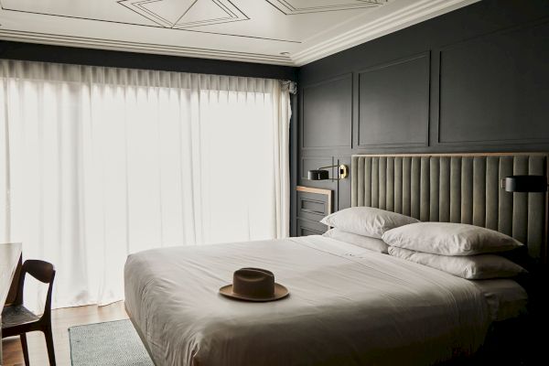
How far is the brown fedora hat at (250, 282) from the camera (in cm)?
216.0
